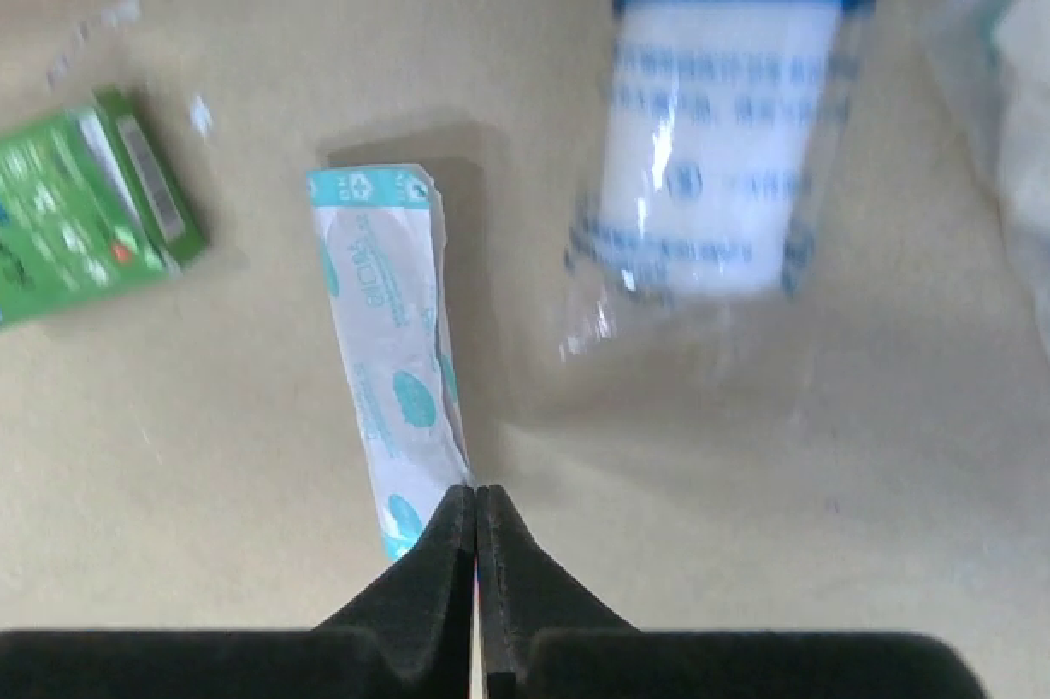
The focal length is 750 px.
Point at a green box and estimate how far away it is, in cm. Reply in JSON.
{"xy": [45, 221], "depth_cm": 14.0}
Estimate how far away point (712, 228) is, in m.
0.11
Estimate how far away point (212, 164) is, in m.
0.15
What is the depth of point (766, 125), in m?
0.10
